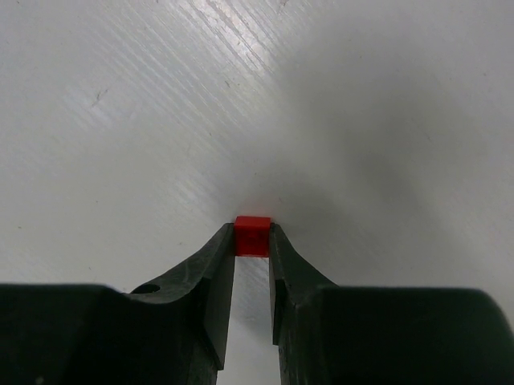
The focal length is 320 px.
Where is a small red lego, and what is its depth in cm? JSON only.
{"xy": [251, 237], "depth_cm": 14.1}
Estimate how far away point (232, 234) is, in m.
0.129
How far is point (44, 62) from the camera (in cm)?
13.1
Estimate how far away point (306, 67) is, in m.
0.121
